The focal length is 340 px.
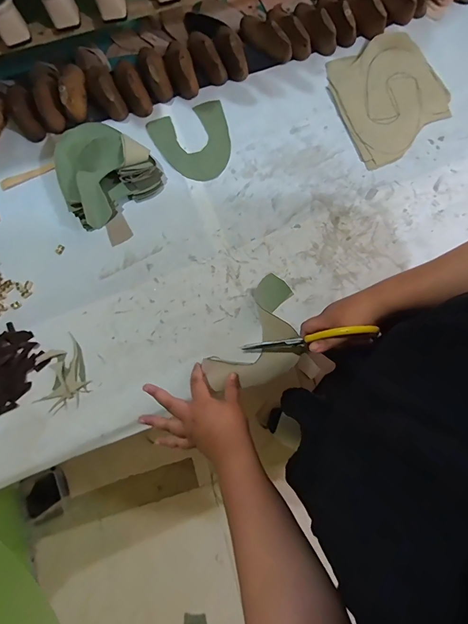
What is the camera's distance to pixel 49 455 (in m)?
0.557

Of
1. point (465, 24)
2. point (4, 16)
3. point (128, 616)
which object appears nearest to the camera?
point (4, 16)

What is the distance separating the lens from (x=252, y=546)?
1.386 feet

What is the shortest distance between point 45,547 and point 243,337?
3.954 ft

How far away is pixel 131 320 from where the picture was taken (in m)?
0.603

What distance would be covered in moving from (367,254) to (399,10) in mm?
542

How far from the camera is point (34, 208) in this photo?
0.652 metres

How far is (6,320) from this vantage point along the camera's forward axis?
0.617 m

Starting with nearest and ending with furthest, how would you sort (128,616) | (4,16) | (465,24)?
(4,16) < (465,24) < (128,616)

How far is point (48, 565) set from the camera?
126.3 cm

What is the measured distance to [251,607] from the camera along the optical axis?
38.8 centimetres

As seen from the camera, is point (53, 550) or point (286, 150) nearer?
point (286, 150)

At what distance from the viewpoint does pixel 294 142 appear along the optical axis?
2.083 feet

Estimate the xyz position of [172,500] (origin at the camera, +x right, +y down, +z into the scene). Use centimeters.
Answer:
(-21.8, 66.5, 131.3)

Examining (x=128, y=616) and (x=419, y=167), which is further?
(x=128, y=616)

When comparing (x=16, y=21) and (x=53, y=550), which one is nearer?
(x=16, y=21)

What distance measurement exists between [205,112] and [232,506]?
681mm

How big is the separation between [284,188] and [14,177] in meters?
0.533

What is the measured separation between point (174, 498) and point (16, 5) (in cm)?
142.7

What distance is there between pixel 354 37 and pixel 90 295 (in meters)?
0.736

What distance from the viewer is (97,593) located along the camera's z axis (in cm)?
125.8

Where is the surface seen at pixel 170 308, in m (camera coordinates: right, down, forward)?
(-0.109, -0.011, 0.601)

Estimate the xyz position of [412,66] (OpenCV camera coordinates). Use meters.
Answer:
(0.365, -0.502, 0.625)
